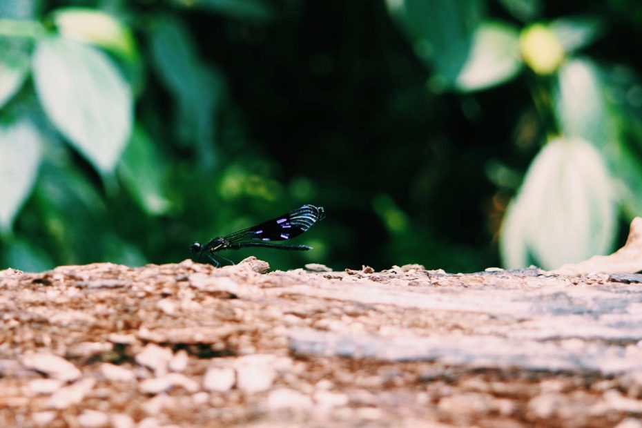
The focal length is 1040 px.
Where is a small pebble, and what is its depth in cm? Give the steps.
Position in the image: (52, 366)
Edges: (23, 357), (80, 375)
Apparent span = sqrt((80 - 23)^2 + (375 - 357)^2) = 60 px
Actual span ≈ 1.1 cm
Depth = focal length * actual span / apparent span = 1040 * 1.1 / 60 = 19.1 cm
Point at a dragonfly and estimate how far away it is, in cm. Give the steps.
Position in the image: (266, 233)
Edges: (192, 253), (324, 217)
Apparent span = sqrt((324 - 192)^2 + (253 - 217)^2) = 137 px
Actual span ≈ 3.2 cm
Depth = focal length * actual span / apparent span = 1040 * 3.2 / 137 = 24.3 cm
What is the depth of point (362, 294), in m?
0.203
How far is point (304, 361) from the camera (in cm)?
18.9
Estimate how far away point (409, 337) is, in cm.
19.3
